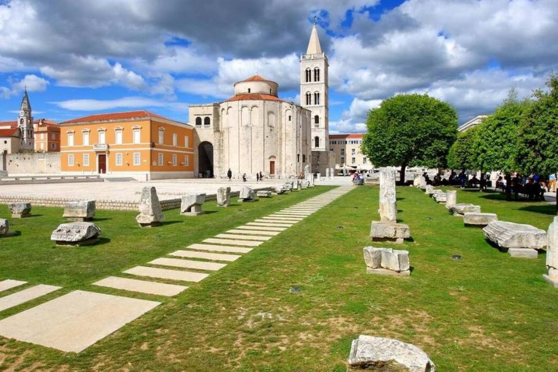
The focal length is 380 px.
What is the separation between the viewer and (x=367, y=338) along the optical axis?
11.5 feet

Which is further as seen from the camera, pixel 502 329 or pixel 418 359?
pixel 502 329

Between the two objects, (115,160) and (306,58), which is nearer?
(115,160)

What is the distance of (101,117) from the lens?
5135cm

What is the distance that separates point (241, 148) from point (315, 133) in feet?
73.6

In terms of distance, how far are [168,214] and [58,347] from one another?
10812 millimetres

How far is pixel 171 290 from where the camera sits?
5616mm

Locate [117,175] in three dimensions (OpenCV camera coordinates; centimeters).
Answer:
(-2091, -139, 4822)

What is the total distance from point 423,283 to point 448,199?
1140cm

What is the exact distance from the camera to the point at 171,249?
27.1 ft

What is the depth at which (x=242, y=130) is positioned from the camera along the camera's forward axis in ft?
191

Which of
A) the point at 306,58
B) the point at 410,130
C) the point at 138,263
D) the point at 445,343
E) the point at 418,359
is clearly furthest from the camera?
the point at 306,58

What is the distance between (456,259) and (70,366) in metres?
7.26

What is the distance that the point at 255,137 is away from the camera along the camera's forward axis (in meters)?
58.2

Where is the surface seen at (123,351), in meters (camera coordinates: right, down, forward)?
(-1.58, 1.68, 3.69)

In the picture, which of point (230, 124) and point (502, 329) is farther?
point (230, 124)

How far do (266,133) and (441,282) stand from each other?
53.1 m

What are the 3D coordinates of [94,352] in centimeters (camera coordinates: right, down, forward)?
(-185, 167, 363)

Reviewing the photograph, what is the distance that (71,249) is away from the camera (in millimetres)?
8049

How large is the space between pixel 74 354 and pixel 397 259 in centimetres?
513

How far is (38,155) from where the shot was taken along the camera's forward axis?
56.9 m

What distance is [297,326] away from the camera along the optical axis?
4.43 meters

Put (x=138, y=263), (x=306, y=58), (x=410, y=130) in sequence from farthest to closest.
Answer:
(x=306, y=58) → (x=410, y=130) → (x=138, y=263)
